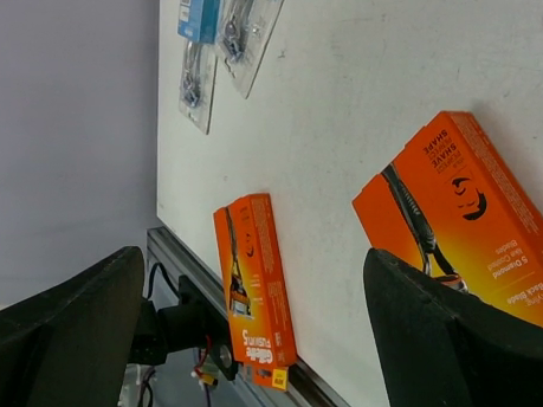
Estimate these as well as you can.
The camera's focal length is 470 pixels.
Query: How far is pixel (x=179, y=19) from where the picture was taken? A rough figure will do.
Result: 62 cm.
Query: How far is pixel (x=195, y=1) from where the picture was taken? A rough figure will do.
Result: 57 cm.
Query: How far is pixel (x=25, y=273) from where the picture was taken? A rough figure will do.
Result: 81 cm.
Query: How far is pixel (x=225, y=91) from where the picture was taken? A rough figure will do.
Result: 57 cm.
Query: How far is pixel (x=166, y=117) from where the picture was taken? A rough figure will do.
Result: 77 cm.
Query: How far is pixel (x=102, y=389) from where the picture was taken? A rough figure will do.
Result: 11 cm.
